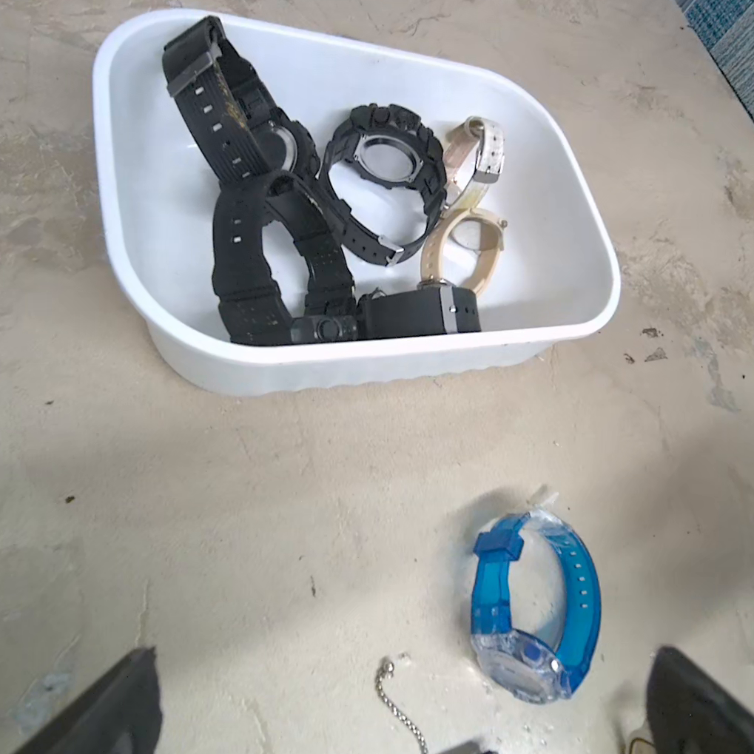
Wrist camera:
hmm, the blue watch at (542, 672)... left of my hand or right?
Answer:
right
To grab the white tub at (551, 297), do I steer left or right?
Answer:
right
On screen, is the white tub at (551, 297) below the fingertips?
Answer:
no
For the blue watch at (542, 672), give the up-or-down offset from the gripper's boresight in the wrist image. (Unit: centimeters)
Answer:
down 9.9 centimeters
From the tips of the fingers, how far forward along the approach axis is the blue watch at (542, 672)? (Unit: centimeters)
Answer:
6.8 centimeters
